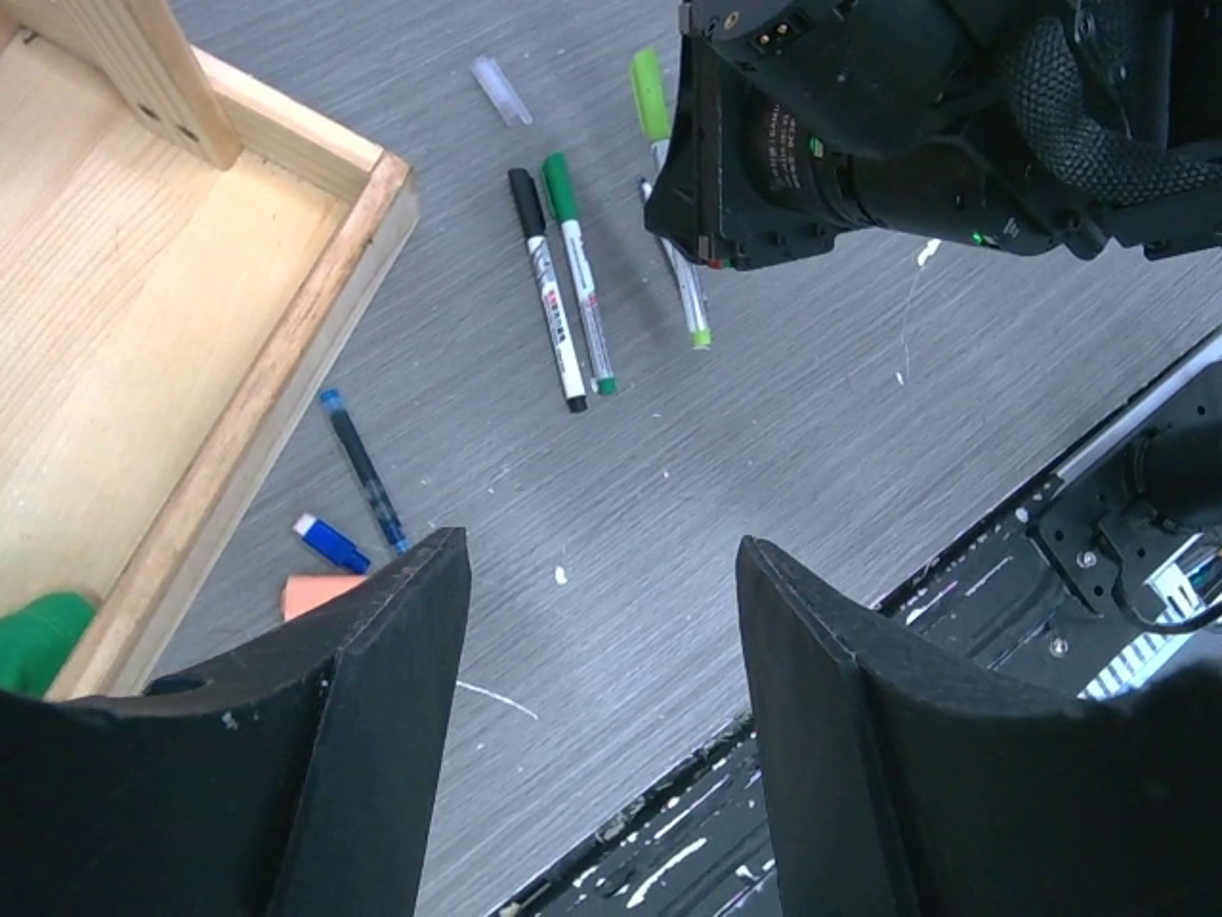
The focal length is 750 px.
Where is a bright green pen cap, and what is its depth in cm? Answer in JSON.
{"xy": [558, 182], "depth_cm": 41.8}
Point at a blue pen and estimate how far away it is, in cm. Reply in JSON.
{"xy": [375, 495], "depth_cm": 37.5}
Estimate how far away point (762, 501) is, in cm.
42.1
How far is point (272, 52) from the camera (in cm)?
41.0
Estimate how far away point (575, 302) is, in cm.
41.9
